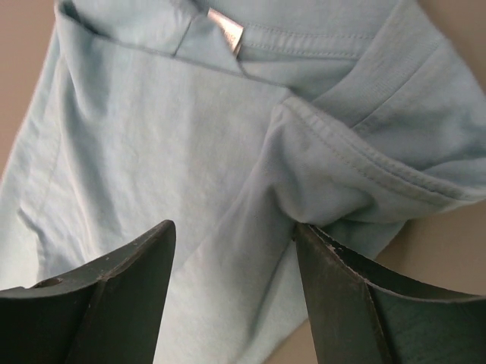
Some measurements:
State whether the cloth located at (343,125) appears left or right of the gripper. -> right
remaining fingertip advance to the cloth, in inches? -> 0.6 inches
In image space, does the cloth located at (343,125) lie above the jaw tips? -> yes
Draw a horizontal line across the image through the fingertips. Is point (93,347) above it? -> no
